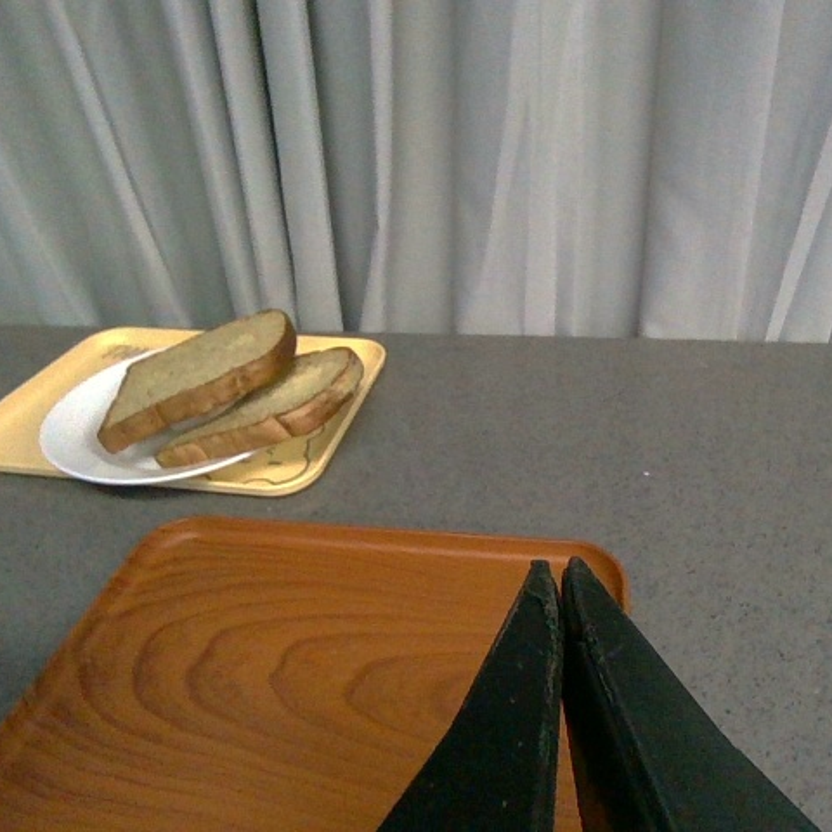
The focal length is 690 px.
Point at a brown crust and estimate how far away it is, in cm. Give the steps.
Position in the image: (262, 371)
Endpoints: (103, 443), (295, 340)
Span in pixels = √((295 − 103)² + (443 − 340)²) = 218 px
Real span ≈ 15.1 cm
Depth = focal length × real span / span in pixels = 690 × 15.1 / 218 = 47.8 cm
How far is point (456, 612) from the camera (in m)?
0.40
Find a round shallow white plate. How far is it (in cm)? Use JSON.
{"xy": [70, 442], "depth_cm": 52.9}
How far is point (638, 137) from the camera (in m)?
0.58
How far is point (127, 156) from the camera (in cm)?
63.1
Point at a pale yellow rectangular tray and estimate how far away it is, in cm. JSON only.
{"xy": [0, 441], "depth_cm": 55.6}
